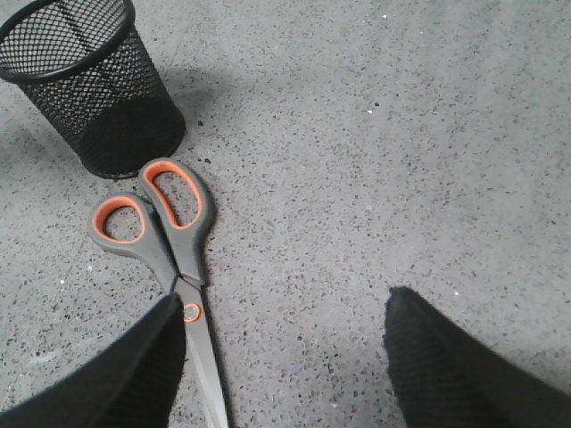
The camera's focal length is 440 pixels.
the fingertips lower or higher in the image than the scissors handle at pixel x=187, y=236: lower
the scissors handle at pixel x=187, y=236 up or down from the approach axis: down
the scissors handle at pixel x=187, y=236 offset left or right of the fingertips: left by 61 millimeters
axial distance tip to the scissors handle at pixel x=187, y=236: 150 millimeters
